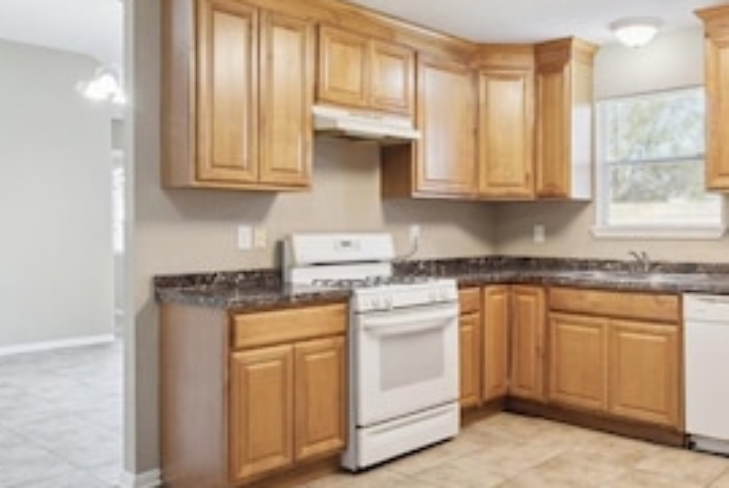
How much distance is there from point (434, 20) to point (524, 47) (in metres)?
0.83

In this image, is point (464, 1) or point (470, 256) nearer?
point (464, 1)

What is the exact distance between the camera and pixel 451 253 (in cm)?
523

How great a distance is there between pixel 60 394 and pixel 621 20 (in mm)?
4788

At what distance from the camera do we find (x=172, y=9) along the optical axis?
3.70 meters

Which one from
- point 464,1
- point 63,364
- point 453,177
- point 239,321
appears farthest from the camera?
point 63,364

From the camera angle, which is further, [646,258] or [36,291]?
[36,291]

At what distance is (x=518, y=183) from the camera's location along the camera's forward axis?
16.0ft

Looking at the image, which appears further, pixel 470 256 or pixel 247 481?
pixel 470 256

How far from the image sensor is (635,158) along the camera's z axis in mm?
4690

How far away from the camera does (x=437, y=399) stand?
4053 mm

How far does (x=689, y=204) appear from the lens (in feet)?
14.4

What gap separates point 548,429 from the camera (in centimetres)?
431

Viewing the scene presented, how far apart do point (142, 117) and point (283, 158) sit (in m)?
0.70

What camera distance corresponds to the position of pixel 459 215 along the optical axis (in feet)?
17.3

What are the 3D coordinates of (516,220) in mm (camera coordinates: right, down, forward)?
(1211, -182, 5406)

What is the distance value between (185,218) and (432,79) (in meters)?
1.83

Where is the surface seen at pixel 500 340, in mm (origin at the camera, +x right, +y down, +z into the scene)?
(917, 628, 4593)

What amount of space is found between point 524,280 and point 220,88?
2.24 meters

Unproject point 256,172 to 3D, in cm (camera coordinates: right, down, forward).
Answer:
(-52, -37, 376)

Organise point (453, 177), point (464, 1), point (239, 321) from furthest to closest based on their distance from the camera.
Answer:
point (453, 177)
point (464, 1)
point (239, 321)

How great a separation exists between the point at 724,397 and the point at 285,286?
2476 mm

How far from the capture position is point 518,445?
4017 mm
